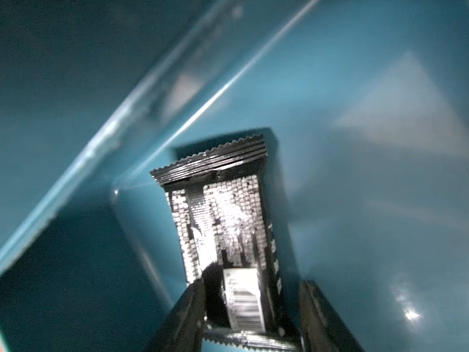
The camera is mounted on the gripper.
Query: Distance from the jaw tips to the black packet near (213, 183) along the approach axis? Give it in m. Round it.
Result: approx. 0.02 m
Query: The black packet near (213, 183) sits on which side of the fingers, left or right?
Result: left
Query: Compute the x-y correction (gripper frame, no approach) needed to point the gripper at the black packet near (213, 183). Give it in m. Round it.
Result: left: 0.02 m; up: 0.04 m
